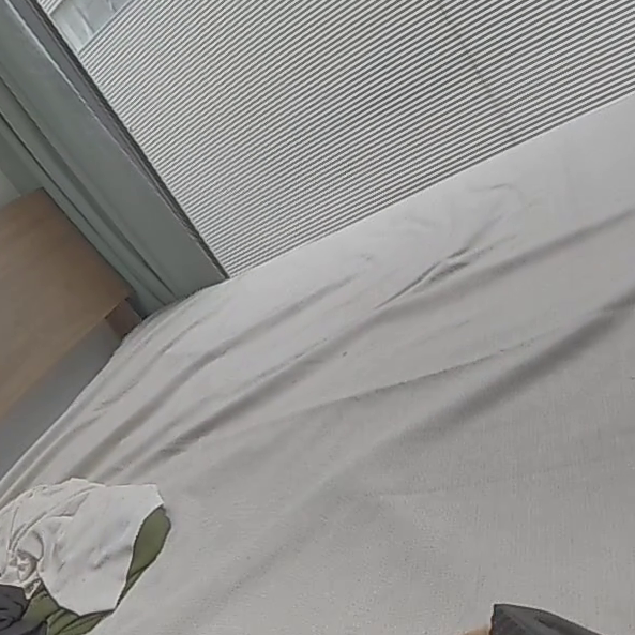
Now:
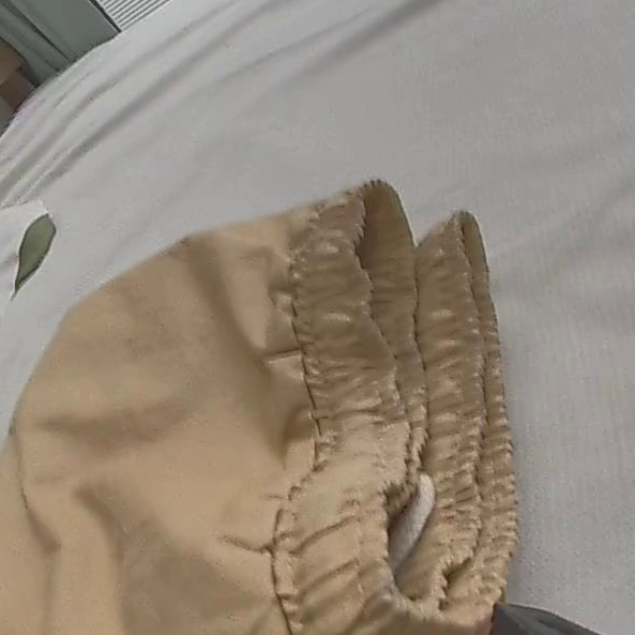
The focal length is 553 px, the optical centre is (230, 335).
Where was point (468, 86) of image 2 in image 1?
[593, 495]
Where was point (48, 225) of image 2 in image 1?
[163, 519]
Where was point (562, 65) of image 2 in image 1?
out of view
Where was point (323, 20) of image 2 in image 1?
[443, 354]
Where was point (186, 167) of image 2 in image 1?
[311, 505]
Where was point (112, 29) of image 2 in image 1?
[219, 273]
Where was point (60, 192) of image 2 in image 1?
[173, 477]
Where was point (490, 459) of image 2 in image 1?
out of view
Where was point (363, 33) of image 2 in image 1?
[486, 388]
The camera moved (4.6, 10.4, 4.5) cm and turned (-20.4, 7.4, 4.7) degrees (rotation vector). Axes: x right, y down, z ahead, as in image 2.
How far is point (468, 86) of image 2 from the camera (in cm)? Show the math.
Match in image 1: (593, 495)
Lens distortion: too large to triangulate
Depth ≈ 27.0 cm
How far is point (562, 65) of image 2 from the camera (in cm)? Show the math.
Match in image 1: out of view, so can't triangulate
Depth ≈ 23.4 cm
